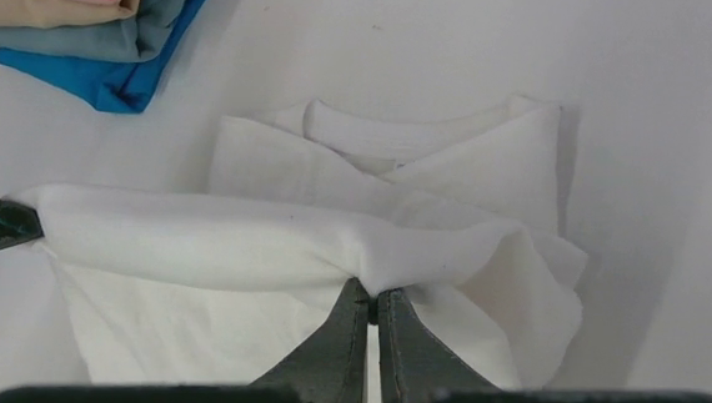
At which pixel can you see any cloth, and how far away, in cm? Answer: 229,232, 17.7 cm
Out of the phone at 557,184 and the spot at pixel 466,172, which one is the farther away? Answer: This photo doesn't show any phone.
Compute the norm of the vector from the spot at pixel 180,348 to the spot at pixel 227,72. Answer: around 24.3 cm
